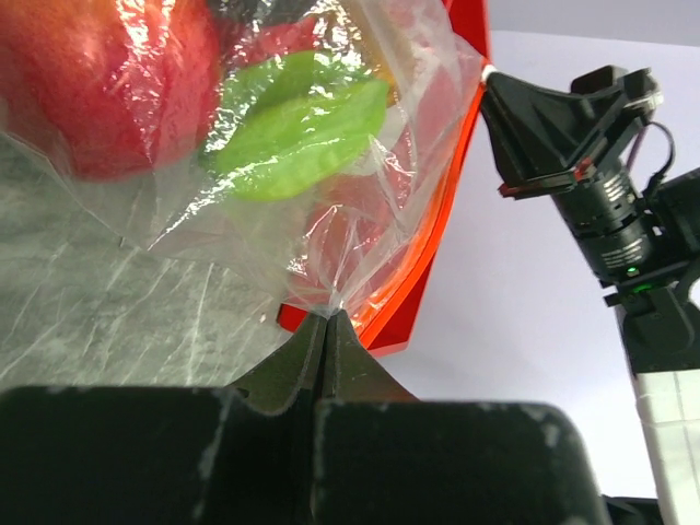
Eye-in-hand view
- Estimate the camera's range to pixel 45,176. I need it in m. Reply in plain English.
- That's 0.191 metres.
- need distance pixel 608,265 to pixel 121,423
I need it in m. Reply in plain English.
- My estimate is 0.390 metres.
- Tell me how far into the scene pixel 685,238 sits, measured from the camera. I need it in m. Reply in plain English.
- Pixel 685,238 sits about 0.314 metres away.
- how far behind pixel 314,253, depth-wise, is pixel 457,209, in m? Reply in plain English.
- Pixel 457,209 sits 0.672 metres further back.
- Are the camera and pixel 608,265 separated by more than 0.1 metres?
- yes
- How much further away from here is pixel 126,346 than pixel 121,423, in m? Reply in plain English.
- The gap is 0.228 metres.
- Quick check: how far is pixel 457,209 from pixel 45,176, in m? Reply in plain English.
- Roughly 0.724 metres in a straight line.
